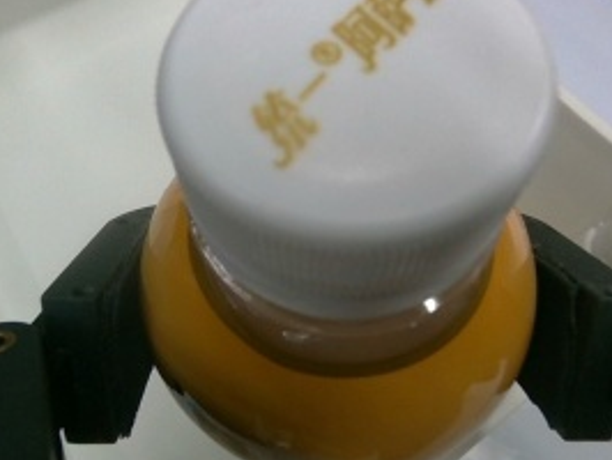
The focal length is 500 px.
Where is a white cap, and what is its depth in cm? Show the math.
Pixel: (357, 79)
Edges: (164, 134), (546, 134)
Size in the image = 546 − 164 = 382 px
Real size ≈ 3.7 cm
Distance from the camera = focal length × real size ÷ size in the image = 500 × 3.7 ÷ 382 = 4.8 cm
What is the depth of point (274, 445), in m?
0.072
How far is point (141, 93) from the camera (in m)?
0.263
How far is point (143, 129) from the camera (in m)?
0.254
